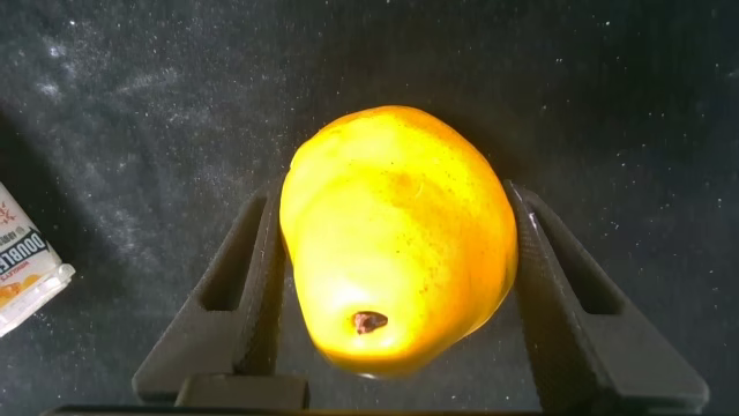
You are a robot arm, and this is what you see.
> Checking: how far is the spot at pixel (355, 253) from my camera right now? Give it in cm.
About 7.8 cm.
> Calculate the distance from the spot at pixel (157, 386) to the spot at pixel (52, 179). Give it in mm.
About 101 mm.
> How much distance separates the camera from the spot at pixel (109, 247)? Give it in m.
About 0.137 m.
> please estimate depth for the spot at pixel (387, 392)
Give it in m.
About 0.169 m.
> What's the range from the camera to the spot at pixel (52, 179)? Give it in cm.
About 12.6 cm.
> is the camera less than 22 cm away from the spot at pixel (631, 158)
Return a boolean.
True
